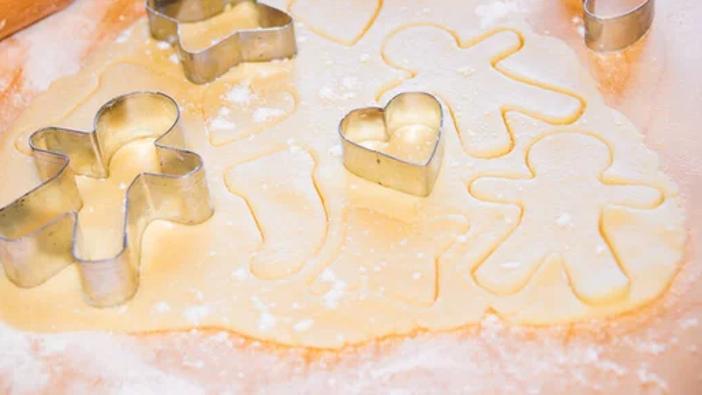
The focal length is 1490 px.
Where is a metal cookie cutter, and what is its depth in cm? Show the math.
Position in the image: (59, 198)
Opposite edges: (10, 278), (179, 127)
Apparent span = sqrt((179 - 10)^2 + (278 - 127)^2) = 227 px
Real span: about 9.9 cm
Depth = focal length * real span / apparent span = 1490 * 9.9 / 227 = 65.0 cm
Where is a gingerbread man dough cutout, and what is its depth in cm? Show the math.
Position in the image: (474, 84)
Opposite edges: (387, 38), (566, 123)
Apparent span = sqrt((566 - 387)^2 + (123 - 38)^2) = 198 px
Real span: about 9.3 cm
Depth = focal length * real span / apparent span = 1490 * 9.3 / 198 = 70.0 cm
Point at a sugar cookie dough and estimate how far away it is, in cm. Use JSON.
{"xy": [336, 227], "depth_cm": 64.4}
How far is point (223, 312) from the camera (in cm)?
62.0
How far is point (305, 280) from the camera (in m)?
0.625
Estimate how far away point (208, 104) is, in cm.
70.8
